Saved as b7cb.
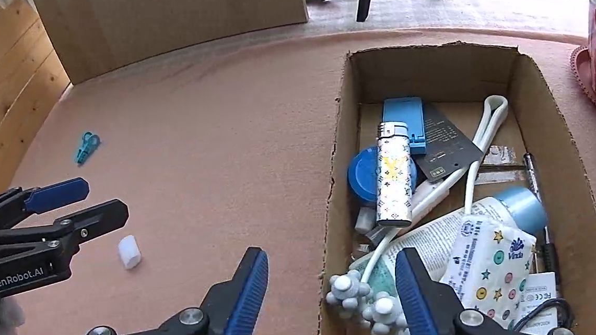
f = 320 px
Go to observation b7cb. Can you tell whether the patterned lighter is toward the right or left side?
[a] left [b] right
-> [b]
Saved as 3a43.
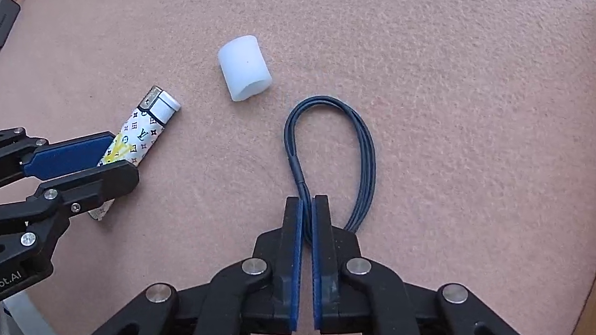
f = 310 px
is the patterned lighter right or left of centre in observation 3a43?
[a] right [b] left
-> [b]
